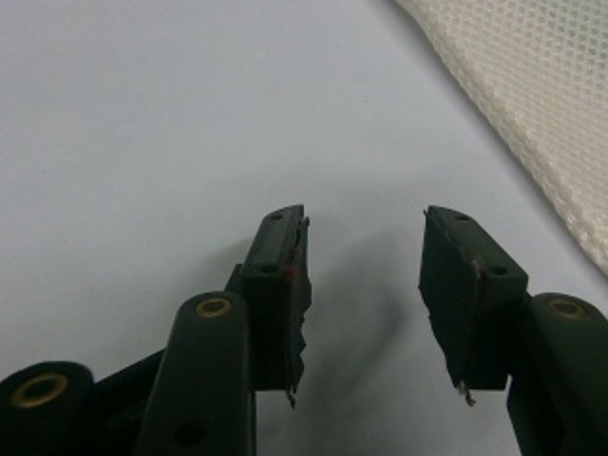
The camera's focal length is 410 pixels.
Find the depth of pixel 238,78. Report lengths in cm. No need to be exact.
15

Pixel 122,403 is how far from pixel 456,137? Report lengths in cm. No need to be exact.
13

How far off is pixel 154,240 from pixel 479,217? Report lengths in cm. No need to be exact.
10

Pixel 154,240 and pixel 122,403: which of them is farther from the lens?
pixel 154,240

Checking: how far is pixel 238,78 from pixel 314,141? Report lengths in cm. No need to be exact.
4

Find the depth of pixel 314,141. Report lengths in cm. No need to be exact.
14

